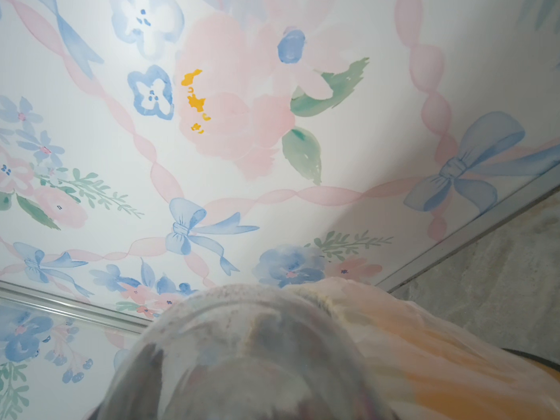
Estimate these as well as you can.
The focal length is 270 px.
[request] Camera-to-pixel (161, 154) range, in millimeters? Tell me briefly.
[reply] 333 mm.
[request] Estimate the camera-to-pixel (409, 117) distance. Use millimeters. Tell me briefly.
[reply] Maybe 296 mm.
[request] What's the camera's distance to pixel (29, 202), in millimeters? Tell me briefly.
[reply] I'd estimate 405 mm.
